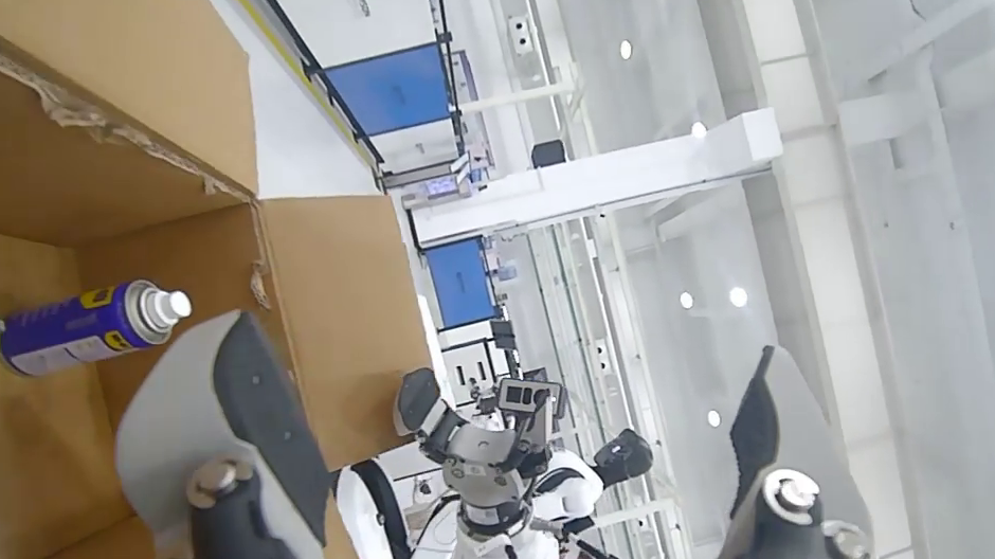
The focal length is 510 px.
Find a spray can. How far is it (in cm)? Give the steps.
Position in the image: (80, 323)
Edge pixels: (86, 293), (103, 360)
Size in the image = √((103 - 86)² + (360 - 293)²) = 69 px
Real size ≈ 4.4 cm
Distance = focal length · real size / size in the image = 510 · 4.4 / 69 = 32.5 cm
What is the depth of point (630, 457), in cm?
210.5
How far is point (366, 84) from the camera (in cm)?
386.6
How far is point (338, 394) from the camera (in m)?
0.403
